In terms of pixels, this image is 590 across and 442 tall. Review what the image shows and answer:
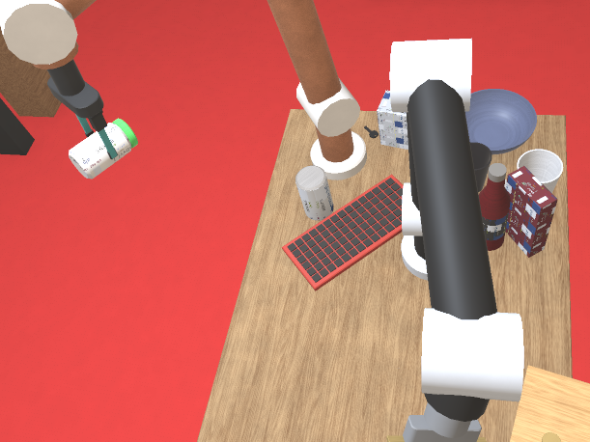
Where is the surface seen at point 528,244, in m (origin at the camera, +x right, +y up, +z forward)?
(0.455, -0.046, 1.193)

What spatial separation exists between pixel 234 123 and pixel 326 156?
1210 millimetres

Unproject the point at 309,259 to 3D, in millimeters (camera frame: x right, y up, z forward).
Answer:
(31, -81, 1300)

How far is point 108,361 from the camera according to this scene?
2044 mm

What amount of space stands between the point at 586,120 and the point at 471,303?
1.786 m

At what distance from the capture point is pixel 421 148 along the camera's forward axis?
2.625ft

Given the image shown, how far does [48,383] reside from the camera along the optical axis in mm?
2041

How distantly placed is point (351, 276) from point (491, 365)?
622mm

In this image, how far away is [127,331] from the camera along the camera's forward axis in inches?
82.36

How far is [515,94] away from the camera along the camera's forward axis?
1386 millimetres

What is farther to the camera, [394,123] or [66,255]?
[66,255]

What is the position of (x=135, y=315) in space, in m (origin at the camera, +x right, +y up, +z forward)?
(-0.549, -0.325, 2.122)

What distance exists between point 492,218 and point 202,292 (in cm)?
121.6

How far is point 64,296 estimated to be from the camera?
2222 mm

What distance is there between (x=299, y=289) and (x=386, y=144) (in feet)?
1.361

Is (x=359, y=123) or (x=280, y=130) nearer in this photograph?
(x=359, y=123)

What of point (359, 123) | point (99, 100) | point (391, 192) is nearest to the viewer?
point (99, 100)

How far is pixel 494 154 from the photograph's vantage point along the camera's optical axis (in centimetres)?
137.5

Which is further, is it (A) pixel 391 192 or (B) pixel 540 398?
(A) pixel 391 192

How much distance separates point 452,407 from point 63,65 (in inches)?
29.21

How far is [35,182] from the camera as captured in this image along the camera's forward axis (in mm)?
2569

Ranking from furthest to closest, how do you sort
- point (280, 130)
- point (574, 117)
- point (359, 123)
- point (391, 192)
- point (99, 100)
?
point (280, 130) → point (574, 117) → point (359, 123) → point (391, 192) → point (99, 100)

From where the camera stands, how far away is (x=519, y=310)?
1168 mm
